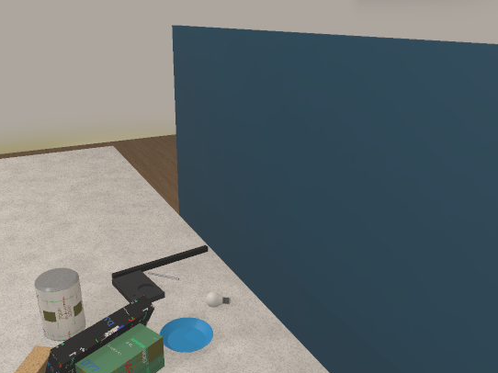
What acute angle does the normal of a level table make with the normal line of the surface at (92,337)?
27 deg
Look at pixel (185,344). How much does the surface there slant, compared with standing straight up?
90 deg
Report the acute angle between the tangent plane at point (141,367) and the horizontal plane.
90 deg
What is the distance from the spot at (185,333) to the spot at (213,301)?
4 inches
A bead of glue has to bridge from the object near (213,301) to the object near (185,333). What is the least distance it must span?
2 inches
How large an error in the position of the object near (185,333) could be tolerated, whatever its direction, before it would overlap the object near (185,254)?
8 inches
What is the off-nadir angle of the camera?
70 deg
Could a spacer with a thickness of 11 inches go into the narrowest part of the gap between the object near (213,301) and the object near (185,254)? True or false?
False
